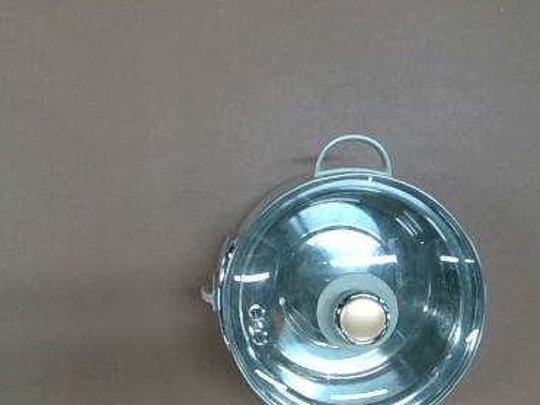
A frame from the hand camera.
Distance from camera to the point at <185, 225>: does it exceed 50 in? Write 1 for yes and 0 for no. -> 0
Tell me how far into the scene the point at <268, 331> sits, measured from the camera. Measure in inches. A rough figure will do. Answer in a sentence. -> The range from the camera to the point at <268, 331> is 21 in.
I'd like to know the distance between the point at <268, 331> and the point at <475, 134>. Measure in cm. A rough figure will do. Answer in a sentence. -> Measured point to point, the point at <268, 331> and the point at <475, 134> are 33 cm apart.
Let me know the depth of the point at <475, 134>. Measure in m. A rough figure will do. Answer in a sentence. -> Seen from the camera, the point at <475, 134> lies at a depth of 0.64 m.
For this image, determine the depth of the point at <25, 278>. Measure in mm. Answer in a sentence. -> Seen from the camera, the point at <25, 278> lies at a depth of 643 mm.
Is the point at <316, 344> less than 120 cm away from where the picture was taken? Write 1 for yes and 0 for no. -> 1
